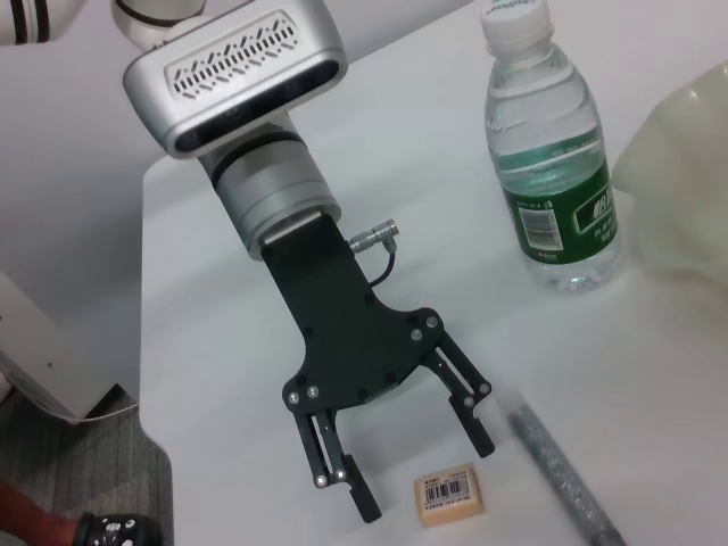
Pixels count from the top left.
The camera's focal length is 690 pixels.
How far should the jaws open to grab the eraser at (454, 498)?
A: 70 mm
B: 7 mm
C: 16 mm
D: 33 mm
D
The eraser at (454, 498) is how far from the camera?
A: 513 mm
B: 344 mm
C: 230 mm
B
